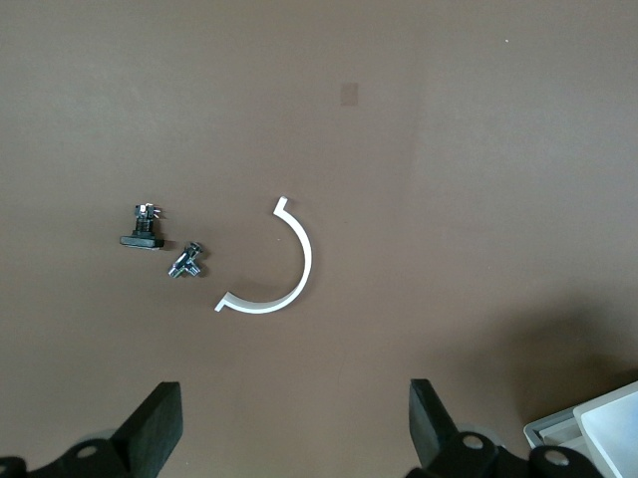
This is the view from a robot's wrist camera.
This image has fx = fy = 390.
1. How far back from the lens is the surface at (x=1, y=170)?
The range from the camera to the surface at (x=1, y=170) is 560 mm.
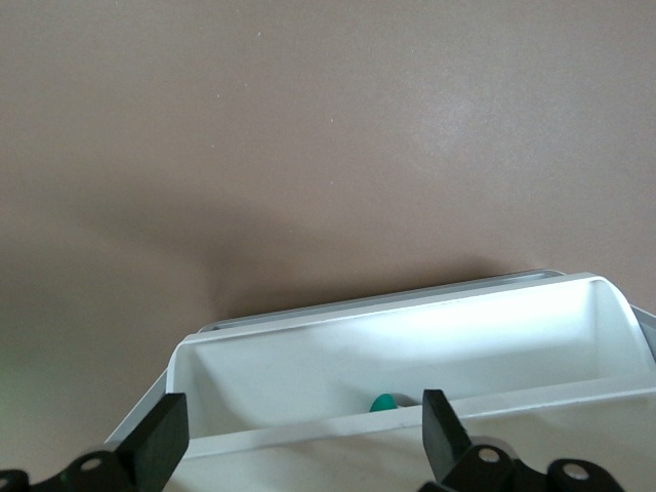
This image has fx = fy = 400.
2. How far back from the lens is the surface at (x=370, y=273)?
The range from the camera to the surface at (x=370, y=273) is 319 mm.
